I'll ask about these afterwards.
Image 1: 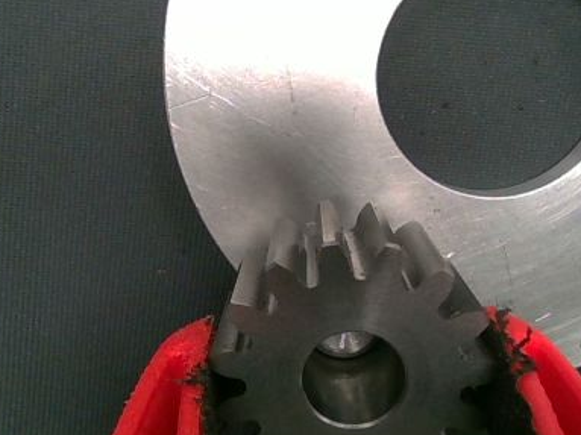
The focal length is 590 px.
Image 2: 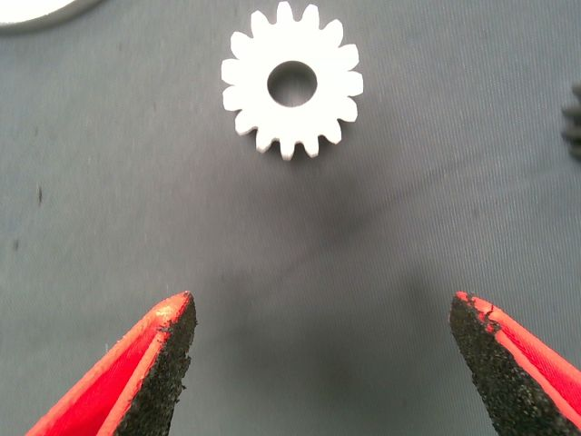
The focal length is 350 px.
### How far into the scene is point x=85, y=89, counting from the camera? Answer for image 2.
124 mm

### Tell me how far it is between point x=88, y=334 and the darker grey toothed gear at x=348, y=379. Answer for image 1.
74 mm

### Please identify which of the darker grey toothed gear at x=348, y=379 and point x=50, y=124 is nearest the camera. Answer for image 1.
the darker grey toothed gear at x=348, y=379

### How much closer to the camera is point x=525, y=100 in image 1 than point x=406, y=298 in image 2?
23 mm

